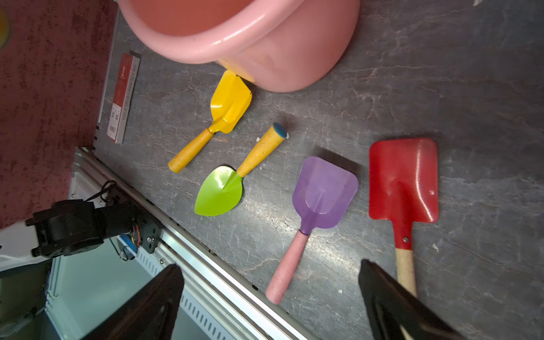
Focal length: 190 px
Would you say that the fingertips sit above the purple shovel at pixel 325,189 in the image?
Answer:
no
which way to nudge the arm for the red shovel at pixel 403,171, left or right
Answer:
right
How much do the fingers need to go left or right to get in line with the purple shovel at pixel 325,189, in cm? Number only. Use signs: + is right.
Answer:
7.6
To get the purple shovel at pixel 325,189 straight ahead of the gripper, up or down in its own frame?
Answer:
down
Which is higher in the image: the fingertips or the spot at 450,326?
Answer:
the fingertips
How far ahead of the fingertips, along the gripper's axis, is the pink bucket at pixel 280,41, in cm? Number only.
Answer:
11.2
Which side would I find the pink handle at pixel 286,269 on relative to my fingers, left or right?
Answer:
right
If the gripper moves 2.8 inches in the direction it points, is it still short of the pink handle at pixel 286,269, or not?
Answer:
yes
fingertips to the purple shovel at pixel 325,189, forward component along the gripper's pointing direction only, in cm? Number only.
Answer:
15.7
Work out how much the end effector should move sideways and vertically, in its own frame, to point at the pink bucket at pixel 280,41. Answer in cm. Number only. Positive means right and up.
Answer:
[0.8, 10.2]
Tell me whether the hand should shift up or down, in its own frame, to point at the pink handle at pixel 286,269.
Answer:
down
